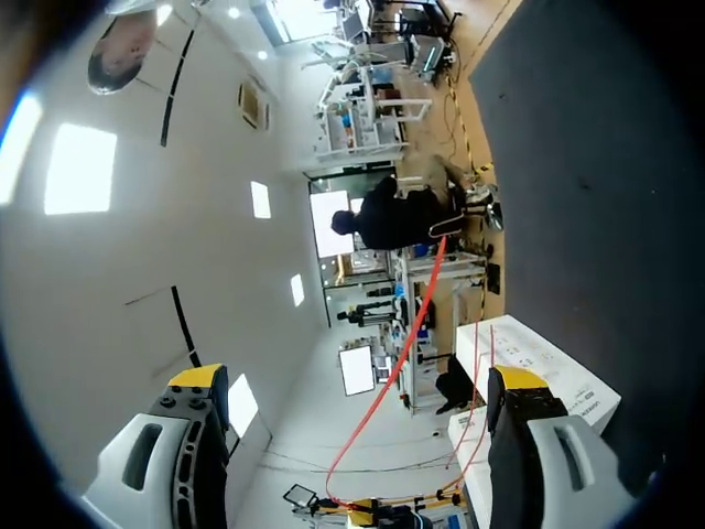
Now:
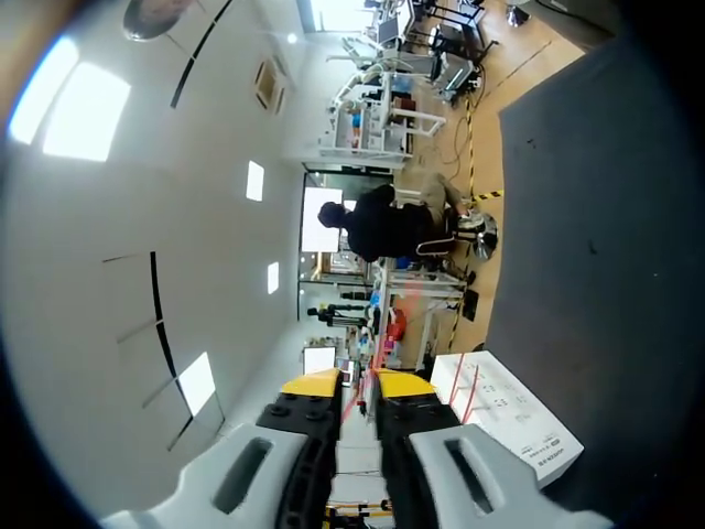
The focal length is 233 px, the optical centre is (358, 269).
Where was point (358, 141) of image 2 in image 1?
[353, 140]
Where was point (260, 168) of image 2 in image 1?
[263, 186]
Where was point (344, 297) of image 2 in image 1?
[370, 295]
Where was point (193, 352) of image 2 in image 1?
[230, 375]
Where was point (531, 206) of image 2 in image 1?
[518, 159]
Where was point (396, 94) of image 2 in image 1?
[378, 86]
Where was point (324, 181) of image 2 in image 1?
[329, 186]
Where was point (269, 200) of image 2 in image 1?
[278, 215]
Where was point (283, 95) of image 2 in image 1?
[269, 111]
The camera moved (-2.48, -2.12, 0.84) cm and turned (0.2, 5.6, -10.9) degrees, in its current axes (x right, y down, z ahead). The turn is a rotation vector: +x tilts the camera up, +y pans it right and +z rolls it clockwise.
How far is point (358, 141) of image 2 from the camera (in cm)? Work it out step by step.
Match in image 1: (353, 140)
Lens distortion: too large to triangulate
Estimated depth ≈ 383.0 cm
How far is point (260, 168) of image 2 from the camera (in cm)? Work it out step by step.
Match in image 1: (263, 186)
Lens distortion: too large to triangulate
Estimated depth ≈ 328.1 cm
